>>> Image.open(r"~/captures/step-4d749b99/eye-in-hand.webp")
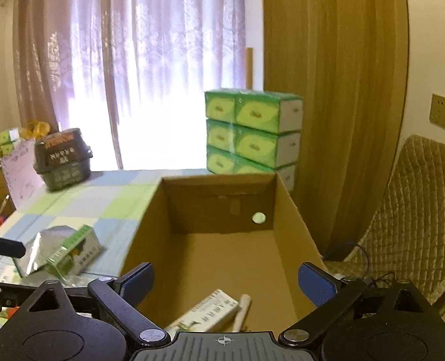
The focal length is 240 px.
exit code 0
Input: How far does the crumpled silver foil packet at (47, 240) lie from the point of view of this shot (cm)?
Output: 37.5 centimeters
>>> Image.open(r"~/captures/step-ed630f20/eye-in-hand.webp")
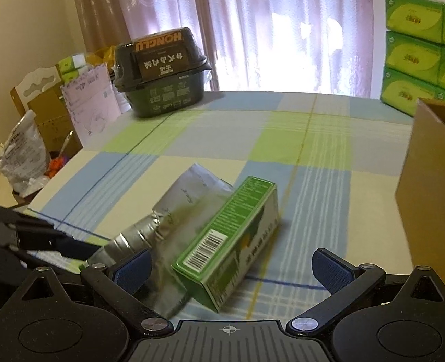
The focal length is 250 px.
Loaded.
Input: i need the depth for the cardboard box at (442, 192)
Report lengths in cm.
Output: 14.4 centimeters
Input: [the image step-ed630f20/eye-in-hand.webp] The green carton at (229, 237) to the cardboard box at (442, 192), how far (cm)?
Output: 17.4 centimeters
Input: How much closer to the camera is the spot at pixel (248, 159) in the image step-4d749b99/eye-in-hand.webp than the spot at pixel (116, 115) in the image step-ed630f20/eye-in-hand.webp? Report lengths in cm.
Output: 67.4 centimeters
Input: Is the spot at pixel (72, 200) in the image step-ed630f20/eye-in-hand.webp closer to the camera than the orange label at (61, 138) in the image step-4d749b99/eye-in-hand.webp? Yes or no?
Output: Yes
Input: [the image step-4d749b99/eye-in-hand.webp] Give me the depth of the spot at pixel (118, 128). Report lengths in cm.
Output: 153.4 centimeters
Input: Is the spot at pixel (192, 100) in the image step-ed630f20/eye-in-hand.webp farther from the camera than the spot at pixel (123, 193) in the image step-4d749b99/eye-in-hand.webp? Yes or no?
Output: No
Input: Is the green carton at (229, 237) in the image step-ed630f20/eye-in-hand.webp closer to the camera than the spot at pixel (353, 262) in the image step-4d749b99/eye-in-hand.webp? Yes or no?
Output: Yes
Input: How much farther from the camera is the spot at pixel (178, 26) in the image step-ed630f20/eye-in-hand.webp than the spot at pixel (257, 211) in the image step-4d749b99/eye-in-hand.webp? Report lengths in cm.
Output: 76.5 centimeters
